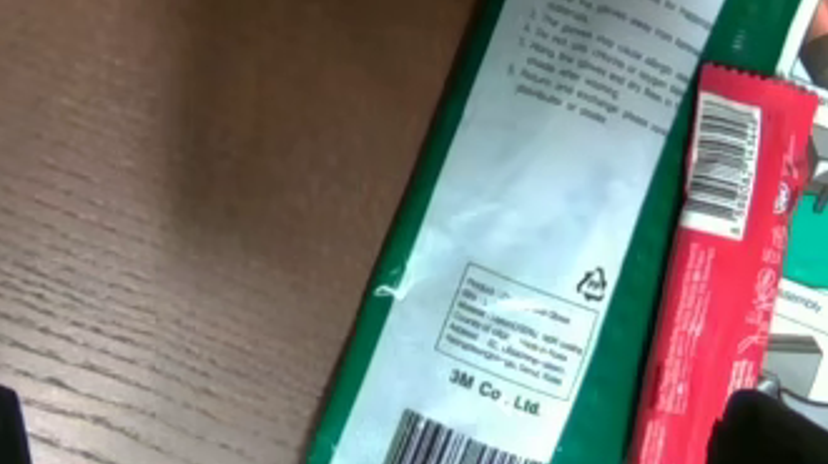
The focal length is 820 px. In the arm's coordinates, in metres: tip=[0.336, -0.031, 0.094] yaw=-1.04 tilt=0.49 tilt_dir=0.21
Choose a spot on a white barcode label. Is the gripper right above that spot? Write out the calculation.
White barcode label: pixel (726, 119)
Going straight down, the gripper lands at: (289, 287)
Error right in the image ≈ 0.102 m
Error up in the image ≈ 0.042 m
Image right, in the arm's axes = (cos(yaw), sin(yaw)) = (cos(-1.04), sin(-1.04)) = (0.506, -0.862)
Image up, in the arm's axes = (-sin(yaw), cos(yaw)) = (0.862, 0.506)
Move = error right × image right + error up × image up = 0.102 × (0.506, -0.862) + 0.042 × (0.862, 0.506) = (0.088, -0.067) m
New position = tip + move = (0.336, -0.031) + (0.088, -0.067) = (0.424, -0.098) m
Distance to move = √(0.088² + (-0.067)²) = 0.111 m
Lined up (within 0.02 m)? 0.111 ≥ 0.02, so no
